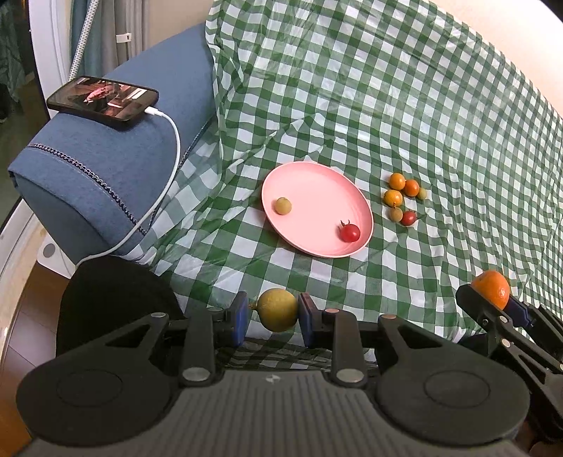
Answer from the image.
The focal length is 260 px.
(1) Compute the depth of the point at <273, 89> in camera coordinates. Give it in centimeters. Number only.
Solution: 55.5
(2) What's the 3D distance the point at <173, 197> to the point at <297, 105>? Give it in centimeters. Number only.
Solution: 40.4
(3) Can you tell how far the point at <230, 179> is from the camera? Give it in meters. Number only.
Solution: 0.422
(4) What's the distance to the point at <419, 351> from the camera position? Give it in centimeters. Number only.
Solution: 6.5
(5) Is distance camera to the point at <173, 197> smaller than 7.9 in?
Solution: No
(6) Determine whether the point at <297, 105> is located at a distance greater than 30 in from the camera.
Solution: No
